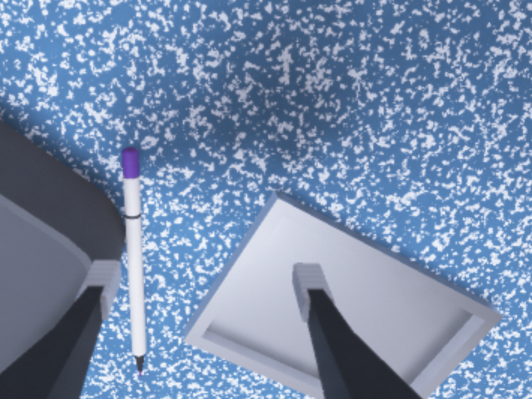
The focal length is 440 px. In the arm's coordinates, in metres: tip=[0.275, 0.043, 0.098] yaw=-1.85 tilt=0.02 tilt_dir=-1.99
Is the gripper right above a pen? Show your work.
Pen: pixel (134, 252)
Going straight down, the gripper lands at: (206, 191)
Gap right in the image: about -0.037 m
Gap up in the image: about -0.031 m
Image right, in the arm's axes = (cos(yaw), sin(yaw)) = (cos(-1.85), sin(-1.85)) = (-0.276, -0.961)
Image up, in the arm's axes = (-sin(yaw), cos(yaw)) = (0.961, -0.276)
Move = gap right * image right + gap up * image up = -0.037 * (-0.276, -0.961) + (-0.031) * (0.961, -0.276) = (-0.020, 0.044) m
Target = tip + move = (0.275, 0.043) + (-0.020, 0.044) = (0.255, 0.087) m
Distance to move = sqrt((-0.020)^2 + 0.044^2) = 0.048 m
Lined up (within 0.02 m)? 0.048 >= 0.02, so no
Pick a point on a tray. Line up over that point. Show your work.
Tray: pixel (363, 288)
Going straight down, the gripper lands at: (206, 191)
Gap right in the image: about 0.087 m
Gap up in the image: about -0.056 m
Image right, in the arm's axes = (cos(yaw), sin(yaw)) = (cos(-1.85), sin(-1.85)) = (-0.276, -0.961)
Image up, in the arm's axes = (-sin(yaw), cos(yaw)) = (0.961, -0.276)
Move = gap right * image right + gap up * image up = 0.087 * (-0.276, -0.961) + (-0.056) * (0.961, -0.276) = (-0.078, -0.068) m
Target = tip + move = (0.275, 0.043) + (-0.078, -0.068) = (0.197, -0.025) m
Distance to move = sqrt((-0.078)^2 + (-0.068)^2) = 0.103 m
Already lined up (within 0.02 m)? 0.103 >= 0.02, so no
